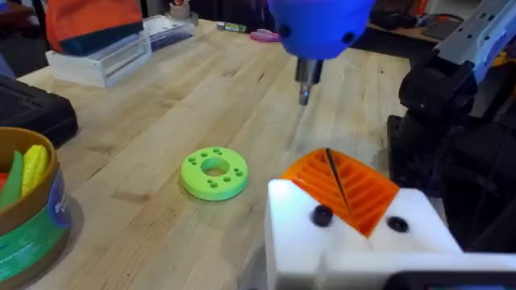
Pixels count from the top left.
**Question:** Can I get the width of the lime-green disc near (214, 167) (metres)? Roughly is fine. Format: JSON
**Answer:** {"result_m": 0.09}

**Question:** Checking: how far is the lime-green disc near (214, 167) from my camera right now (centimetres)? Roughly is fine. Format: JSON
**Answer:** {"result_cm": 40}

